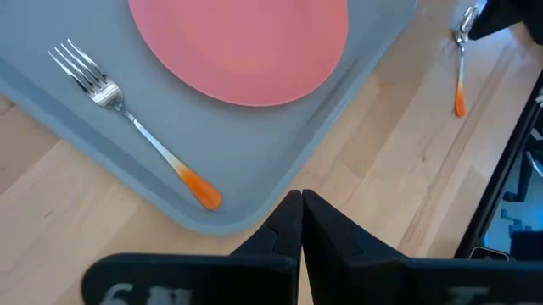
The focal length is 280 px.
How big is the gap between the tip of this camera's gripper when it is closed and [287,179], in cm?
18.9

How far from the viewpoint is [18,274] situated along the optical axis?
23.2cm

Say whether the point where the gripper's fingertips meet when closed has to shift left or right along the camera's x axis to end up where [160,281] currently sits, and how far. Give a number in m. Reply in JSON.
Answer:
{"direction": "left", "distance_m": 0.025}

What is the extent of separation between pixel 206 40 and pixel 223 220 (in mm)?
192

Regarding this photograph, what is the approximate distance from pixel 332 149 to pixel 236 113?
0.411 feet

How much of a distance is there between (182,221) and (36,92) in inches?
6.75

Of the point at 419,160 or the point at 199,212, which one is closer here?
the point at 199,212

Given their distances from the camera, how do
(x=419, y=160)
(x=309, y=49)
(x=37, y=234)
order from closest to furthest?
(x=37, y=234) → (x=309, y=49) → (x=419, y=160)

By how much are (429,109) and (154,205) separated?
1.270 feet

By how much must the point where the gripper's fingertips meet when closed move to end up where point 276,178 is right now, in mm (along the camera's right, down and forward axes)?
(-8, 6, 192)

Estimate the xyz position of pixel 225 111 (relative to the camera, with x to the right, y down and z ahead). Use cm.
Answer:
(-5.3, -4.8, 30.1)

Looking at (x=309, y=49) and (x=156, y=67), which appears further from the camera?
(x=309, y=49)

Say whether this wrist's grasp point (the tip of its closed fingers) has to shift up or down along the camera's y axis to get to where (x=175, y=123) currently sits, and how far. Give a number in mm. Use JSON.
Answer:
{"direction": "up", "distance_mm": 52}

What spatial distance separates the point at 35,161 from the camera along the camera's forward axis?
0.24 meters

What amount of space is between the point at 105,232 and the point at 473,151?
0.50 metres

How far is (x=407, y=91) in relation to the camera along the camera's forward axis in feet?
1.27

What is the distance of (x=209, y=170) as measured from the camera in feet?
0.95

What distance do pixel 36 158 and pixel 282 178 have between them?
22.9 centimetres

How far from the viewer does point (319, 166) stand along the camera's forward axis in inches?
13.08

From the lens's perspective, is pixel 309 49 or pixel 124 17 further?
pixel 309 49

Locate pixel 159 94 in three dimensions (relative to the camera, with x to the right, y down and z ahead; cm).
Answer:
(-11.8, -6.3, 28.1)

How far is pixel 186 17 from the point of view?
0.29 metres

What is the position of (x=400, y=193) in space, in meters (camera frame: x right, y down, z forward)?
(0.171, 0.051, 0.369)

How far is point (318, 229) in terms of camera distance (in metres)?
0.08

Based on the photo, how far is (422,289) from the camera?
1.41 inches

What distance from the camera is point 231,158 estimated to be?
0.978ft

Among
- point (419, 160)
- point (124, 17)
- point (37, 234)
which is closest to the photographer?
point (37, 234)
